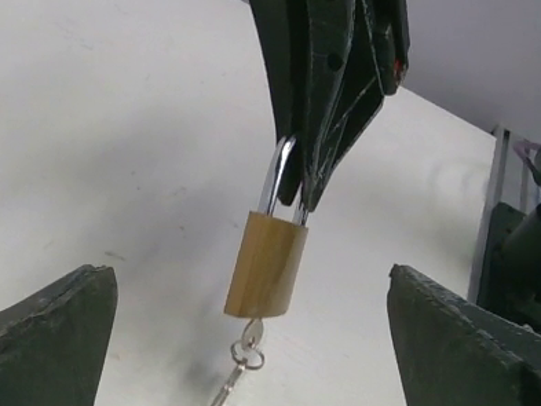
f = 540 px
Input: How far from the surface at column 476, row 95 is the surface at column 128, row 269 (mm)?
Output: 568 millimetres.
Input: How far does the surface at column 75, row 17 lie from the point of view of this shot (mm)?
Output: 555 millimetres.
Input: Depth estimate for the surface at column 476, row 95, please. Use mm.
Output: 734 millimetres.
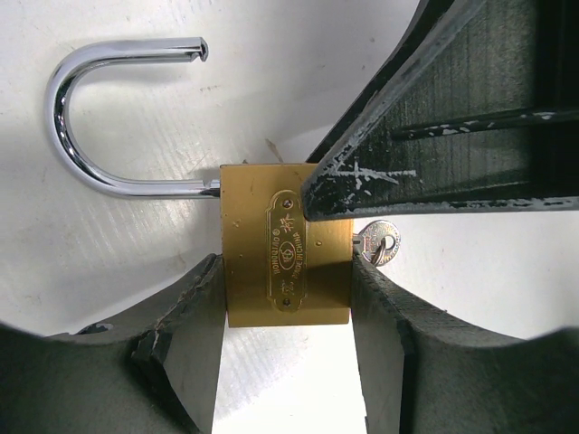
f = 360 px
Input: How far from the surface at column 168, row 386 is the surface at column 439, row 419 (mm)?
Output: 54 millimetres.
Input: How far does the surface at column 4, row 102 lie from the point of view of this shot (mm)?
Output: 125 millimetres.
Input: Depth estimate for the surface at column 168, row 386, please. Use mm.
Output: 75 millimetres.
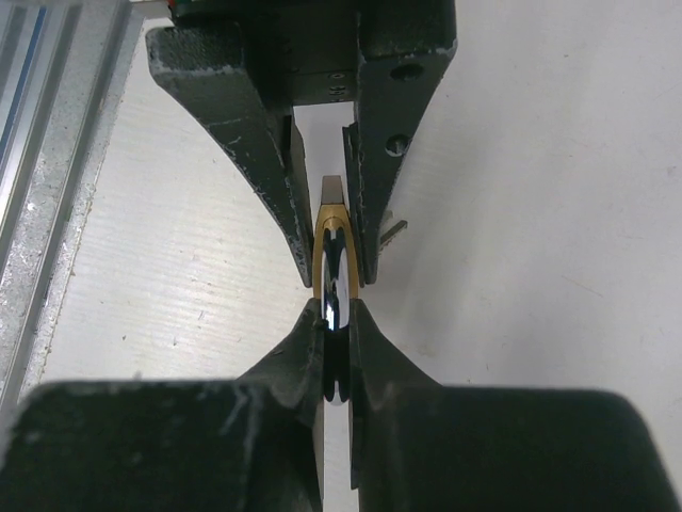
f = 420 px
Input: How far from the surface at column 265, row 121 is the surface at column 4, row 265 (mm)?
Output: 219 millimetres.
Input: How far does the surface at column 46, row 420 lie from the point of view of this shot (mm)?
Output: 32 millimetres.
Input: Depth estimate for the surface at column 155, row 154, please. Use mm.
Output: 228 millimetres.
